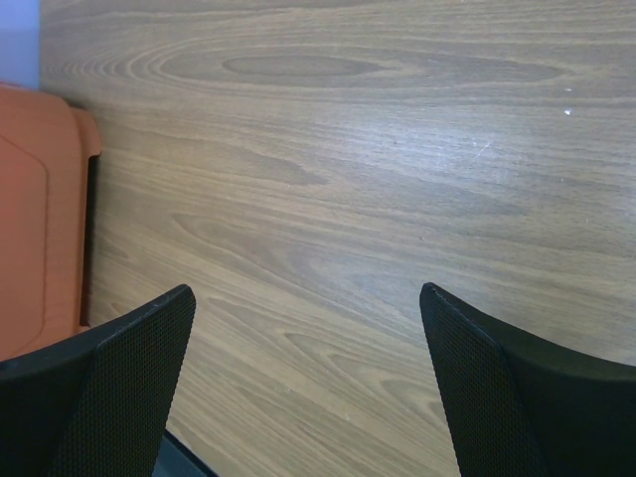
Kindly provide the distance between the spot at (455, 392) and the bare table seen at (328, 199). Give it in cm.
19.4 centimeters.
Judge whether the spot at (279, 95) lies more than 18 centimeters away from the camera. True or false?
True.
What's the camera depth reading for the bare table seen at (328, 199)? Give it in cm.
28.7 centimeters.
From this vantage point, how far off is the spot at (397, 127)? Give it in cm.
25.1 centimeters.
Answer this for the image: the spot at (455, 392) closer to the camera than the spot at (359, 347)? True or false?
True.
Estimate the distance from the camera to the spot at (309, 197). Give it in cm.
29.7 centimeters.
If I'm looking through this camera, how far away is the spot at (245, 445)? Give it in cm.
36.6 centimeters.
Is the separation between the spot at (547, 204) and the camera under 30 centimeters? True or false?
True.
